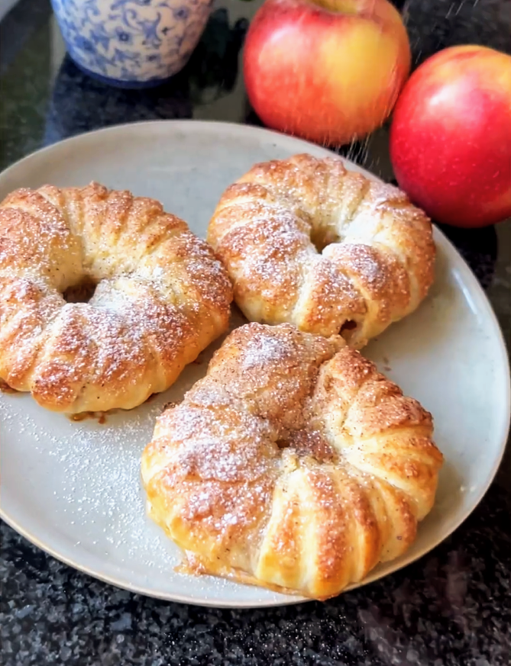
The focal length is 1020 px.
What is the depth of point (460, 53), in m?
0.439
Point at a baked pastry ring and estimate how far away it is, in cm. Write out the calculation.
Pixel: (290, 463)
Edge pixels: (143, 461), (439, 468)
Apparent span = √((439 − 143)² + (468 − 461)²) = 296 px
Actual span ≈ 10.0 cm
Depth = focal length × actual span ÷ apparent span = 1020 × 10.0 ÷ 296 = 34.5 cm
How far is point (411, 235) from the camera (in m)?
0.418
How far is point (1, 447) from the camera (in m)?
0.366
